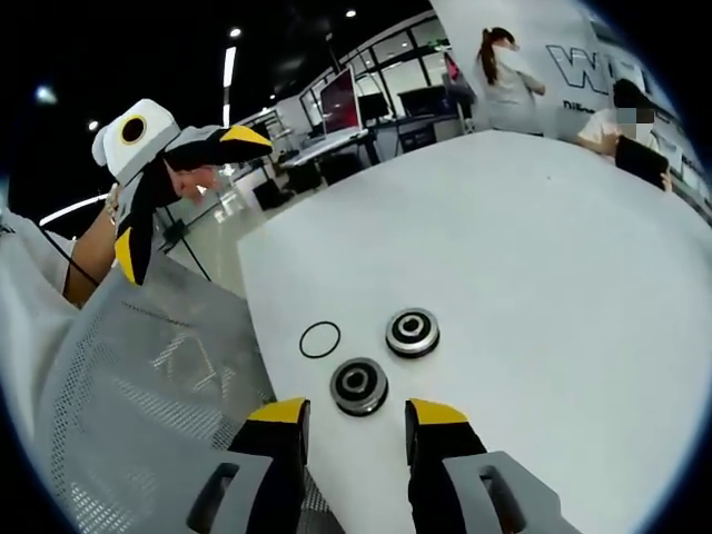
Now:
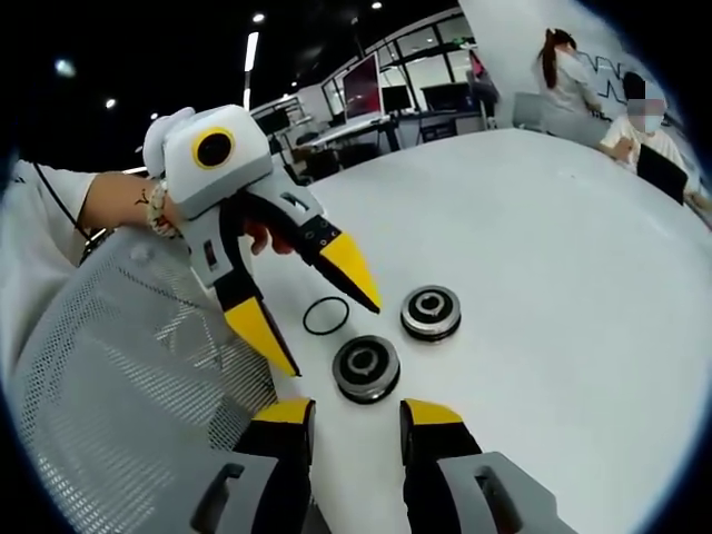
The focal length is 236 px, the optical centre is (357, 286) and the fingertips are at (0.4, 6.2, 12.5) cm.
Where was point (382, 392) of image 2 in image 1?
[375, 405]
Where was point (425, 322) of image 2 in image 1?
[408, 342]
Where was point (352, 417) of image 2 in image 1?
[350, 428]
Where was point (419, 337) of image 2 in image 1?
[404, 355]
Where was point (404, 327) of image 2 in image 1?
[389, 348]
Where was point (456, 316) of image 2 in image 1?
[435, 334]
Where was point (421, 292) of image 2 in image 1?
[402, 315]
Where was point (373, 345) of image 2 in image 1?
[363, 366]
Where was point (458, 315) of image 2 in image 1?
[437, 333]
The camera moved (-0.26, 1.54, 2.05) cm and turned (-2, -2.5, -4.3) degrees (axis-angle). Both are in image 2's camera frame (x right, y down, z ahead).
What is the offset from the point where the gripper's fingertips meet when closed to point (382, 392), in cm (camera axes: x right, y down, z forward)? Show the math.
Same point in image 1: (375, 405)
Lens distortion: small
Without the rotation = (375, 405) rotated by (2, 2.5, 4.3) degrees = (376, 397)
Disparity in x = 376 - 382 = -6 px, too small to triangulate
Estimated depth: about 13.0 cm
Right of the camera: about 1.5 cm
Down from the camera: about 6.3 cm
From the fingertips = (right, down, depth) - fingertips = (1.5, 6.3, 13.0) - (0.4, 6.2, 12.5) = (1.1, 0.1, 0.5) cm
Between the fingers? yes
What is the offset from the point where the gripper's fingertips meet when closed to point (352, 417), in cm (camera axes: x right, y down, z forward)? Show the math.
Same point in image 1: (350, 428)
Lens distortion: too large to triangulate
Estimated depth: about 13.2 cm
Right of the camera: about -0.4 cm
Down from the camera: about 8.3 cm
From the fingertips = (right, down, depth) - fingertips = (-0.4, 8.3, 13.2) - (0.4, 6.2, 12.5) = (-0.8, 2.1, 0.7) cm
Between the fingers? no
